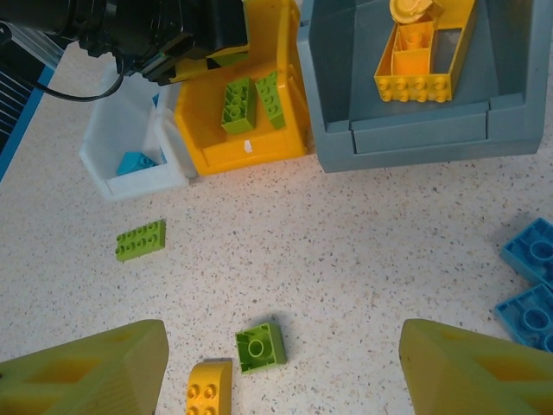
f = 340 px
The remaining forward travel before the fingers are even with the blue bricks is 113 millimetres.
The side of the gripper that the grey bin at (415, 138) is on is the right.
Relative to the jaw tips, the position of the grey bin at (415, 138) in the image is higher.
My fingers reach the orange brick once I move 56 millimetres left, 175 millimetres down and 108 millimetres forward.
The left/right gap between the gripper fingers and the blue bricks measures 160 millimetres right.
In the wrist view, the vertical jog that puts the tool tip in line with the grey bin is 10 millimetres up.
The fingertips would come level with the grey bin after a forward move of 178 millimetres.
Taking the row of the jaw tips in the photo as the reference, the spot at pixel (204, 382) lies below it.
